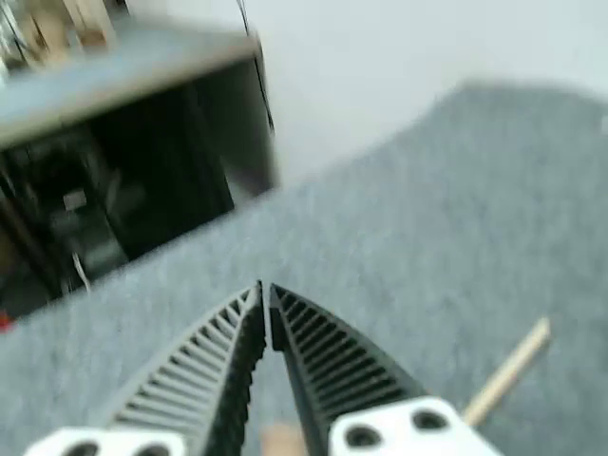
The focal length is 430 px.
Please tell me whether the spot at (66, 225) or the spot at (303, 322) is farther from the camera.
spot at (66, 225)
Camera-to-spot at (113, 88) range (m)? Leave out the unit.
0.984
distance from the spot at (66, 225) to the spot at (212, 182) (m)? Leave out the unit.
0.525
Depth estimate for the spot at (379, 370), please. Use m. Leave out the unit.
0.091
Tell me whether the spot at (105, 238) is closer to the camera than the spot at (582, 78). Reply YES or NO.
NO
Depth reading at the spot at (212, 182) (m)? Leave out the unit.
1.363
